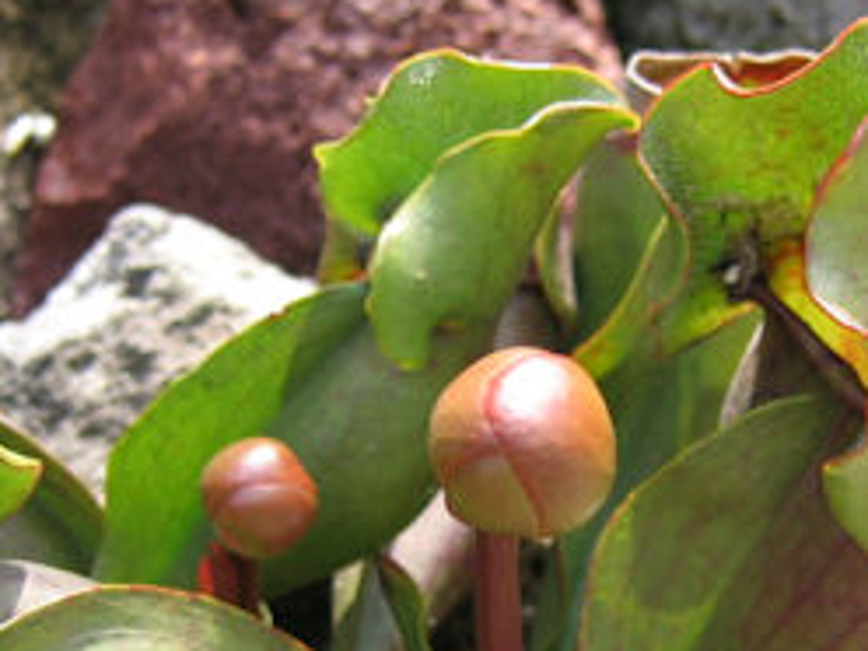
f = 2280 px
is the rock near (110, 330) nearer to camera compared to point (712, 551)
nope
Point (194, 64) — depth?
about 453mm
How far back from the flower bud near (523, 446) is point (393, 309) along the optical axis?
about 45mm
